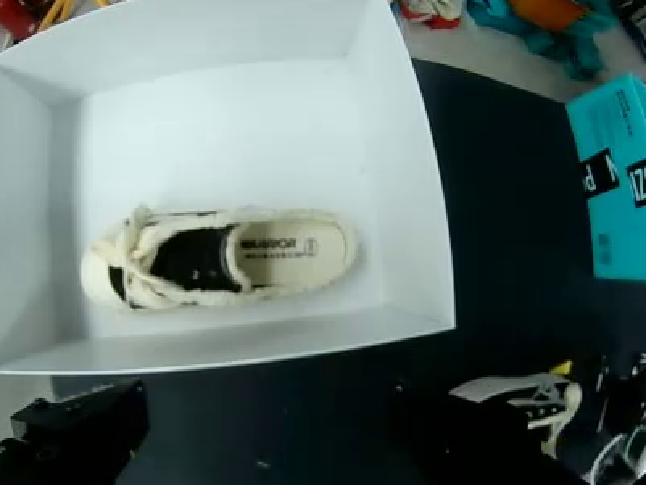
Q: i need the depth for the spot at pixel (x=266, y=385)
A: 330 mm
Q: i need the depth for the spot at pixel (x=316, y=363)
A: 340 mm
Q: i need the depth for the spot at pixel (x=28, y=103)
A: 251 mm
Q: i need the depth for the spot at pixel (x=326, y=313)
A: 343 mm
Q: i need the depth for the spot at pixel (x=94, y=215)
A: 309 mm
Q: i need the depth for the spot at pixel (x=268, y=260)
A: 315 mm
Q: Estimate the camera's range to the spot at pixel (x=393, y=97).
A: 267 mm
